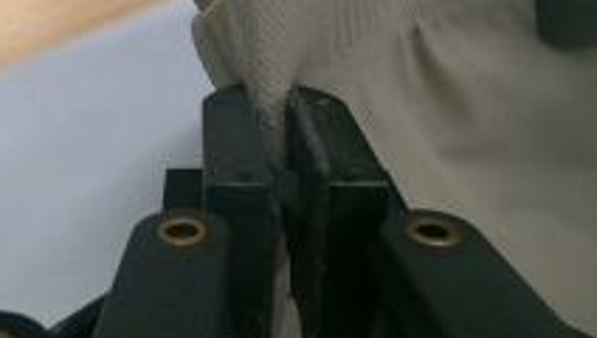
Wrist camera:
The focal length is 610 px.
Measured from the camera, the farther of the beige cloth @ [271, 4] and the spot at [525, 257] is the spot at [525, 257].
Of the spot at [204, 271] and the spot at [173, 46], the one with the larger depth is the spot at [173, 46].
The range from the camera to the spot at [415, 294] is three inches.
Measured from the camera, the spot at [12, 94] is seven inches away.
In this image, the depth of the spot at [105, 207] is roughly six inches.
The spot at [449, 99] has a depth from the camera of seven inches.
